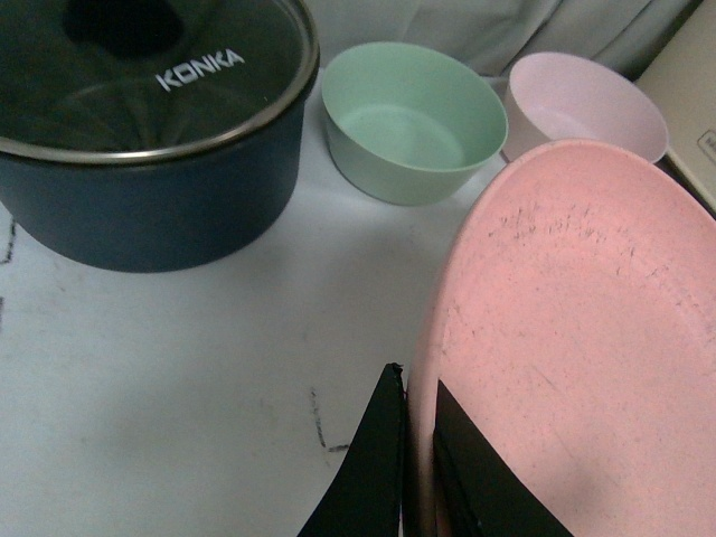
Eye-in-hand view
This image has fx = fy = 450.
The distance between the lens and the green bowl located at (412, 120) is 0.330 m.
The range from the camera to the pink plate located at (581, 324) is 0.155 m.
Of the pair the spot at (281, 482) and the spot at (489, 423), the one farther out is the spot at (281, 482).
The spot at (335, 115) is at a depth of 0.304 m.
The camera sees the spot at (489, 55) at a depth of 0.353 m.
